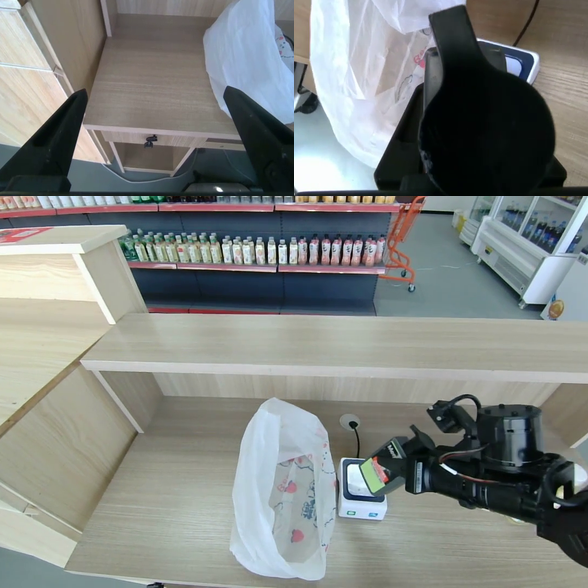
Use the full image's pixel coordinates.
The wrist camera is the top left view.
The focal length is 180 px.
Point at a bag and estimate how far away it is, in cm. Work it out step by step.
Pixel: (247, 60)
Endpoints: (211, 84), (281, 58)
Apparent span = sqrt((281 - 211)^2 + (84 - 58)^2) = 75 px
Real span: about 15.6 cm
Distance from the camera = focal length * real span / apparent span = 180 * 15.6 / 75 = 37.4 cm
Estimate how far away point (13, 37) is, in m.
0.29
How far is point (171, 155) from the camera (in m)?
0.95
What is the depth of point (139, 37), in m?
0.58
